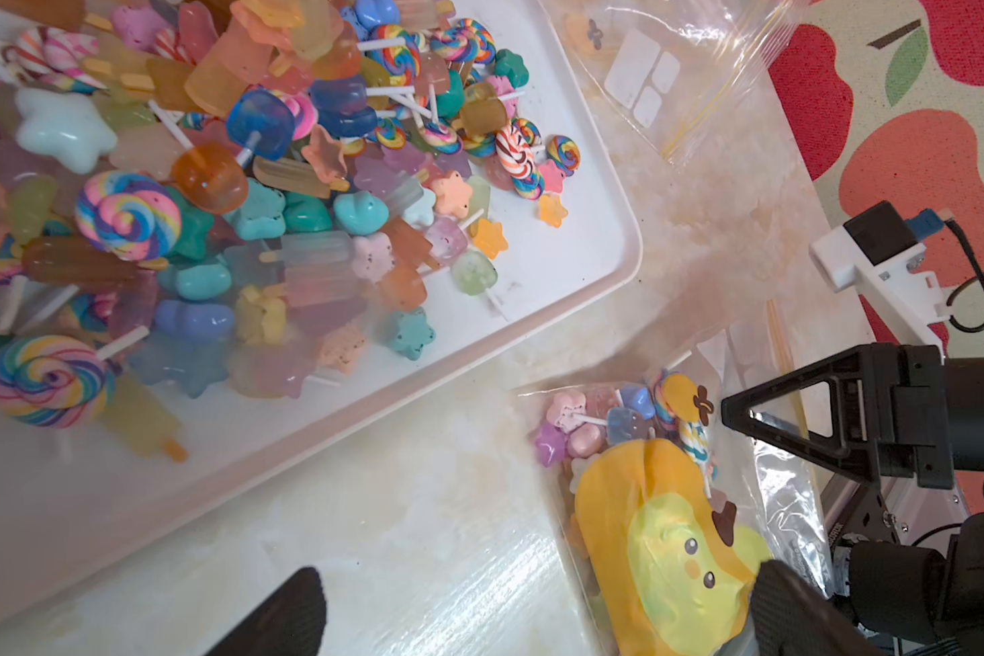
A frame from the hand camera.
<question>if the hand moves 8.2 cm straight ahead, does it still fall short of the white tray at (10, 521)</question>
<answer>Nope.</answer>
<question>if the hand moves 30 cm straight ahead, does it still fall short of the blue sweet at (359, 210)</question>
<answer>Nope.</answer>
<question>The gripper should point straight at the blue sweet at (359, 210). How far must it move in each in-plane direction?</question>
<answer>7.3 cm to the left, 4.4 cm up.</answer>
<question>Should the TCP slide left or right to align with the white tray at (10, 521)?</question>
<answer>Left.</answer>
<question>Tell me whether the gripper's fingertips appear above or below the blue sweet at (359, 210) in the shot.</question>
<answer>Below.</answer>
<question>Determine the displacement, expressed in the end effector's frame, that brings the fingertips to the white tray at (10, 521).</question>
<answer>16.3 cm to the left, 2.5 cm down, 3.8 cm forward.</answer>
